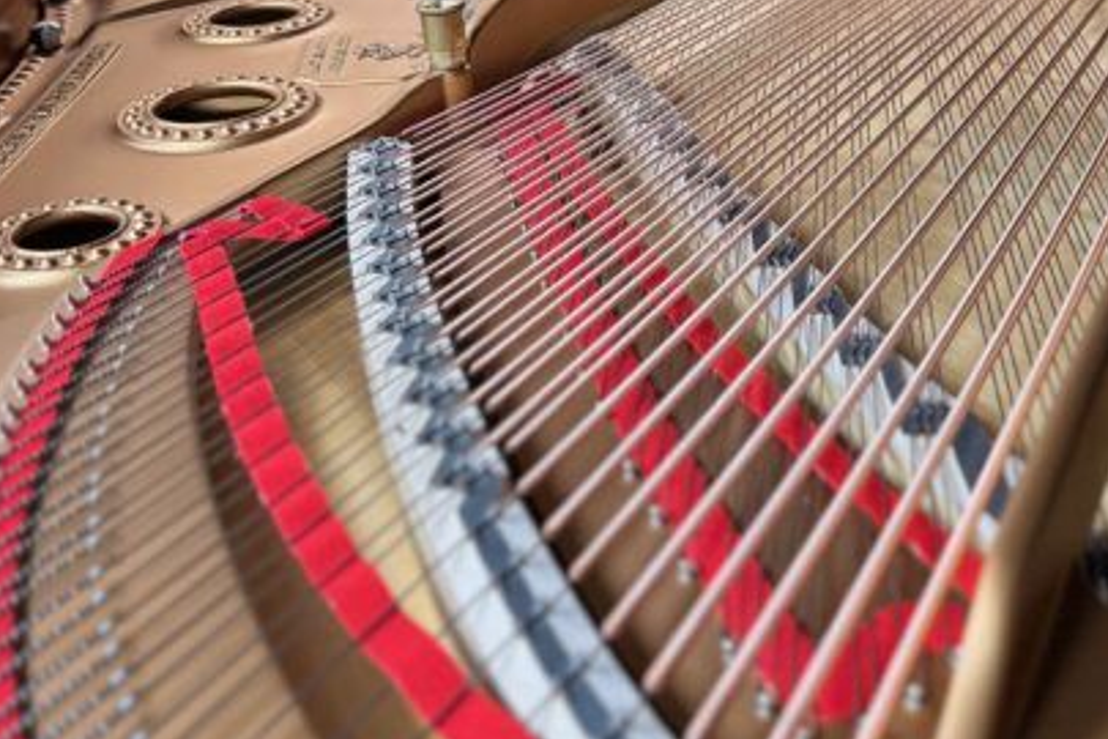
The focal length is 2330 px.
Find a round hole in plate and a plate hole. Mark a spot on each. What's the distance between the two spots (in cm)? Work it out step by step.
Round hole in plate: pixel (217, 110), depth ~ 129.4 cm
Plate hole: pixel (212, 105), depth ~ 129.8 cm
Offset across the image ~ 0.5 cm
Depth offset = 129.8 - 129.4 = 0.4 cm
Total distance = sqrt(offset across the image**2 + depth offset**2) = sqrt(0.5**2 + 0.4**2) = 0.6 cm
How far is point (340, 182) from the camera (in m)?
1.155
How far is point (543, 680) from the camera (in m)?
0.838
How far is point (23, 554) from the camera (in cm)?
91.4
